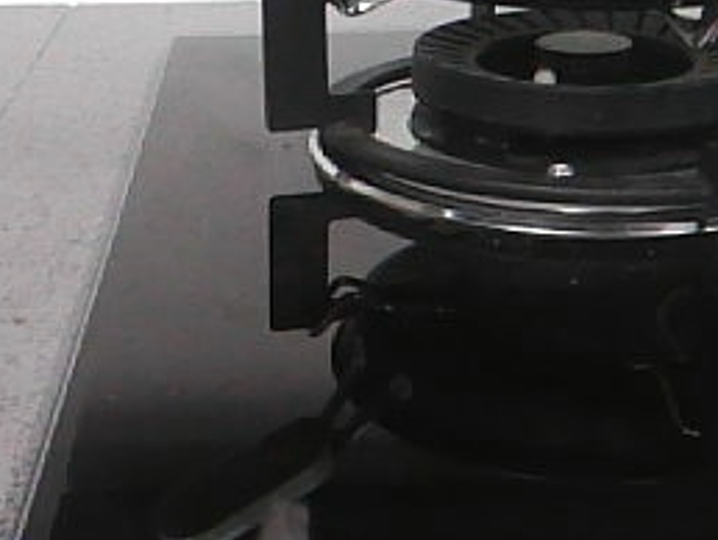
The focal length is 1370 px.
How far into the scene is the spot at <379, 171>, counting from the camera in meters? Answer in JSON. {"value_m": 0.414}
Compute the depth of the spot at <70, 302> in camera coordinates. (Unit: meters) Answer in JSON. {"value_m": 0.364}
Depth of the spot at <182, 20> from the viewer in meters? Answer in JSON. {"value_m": 0.672}
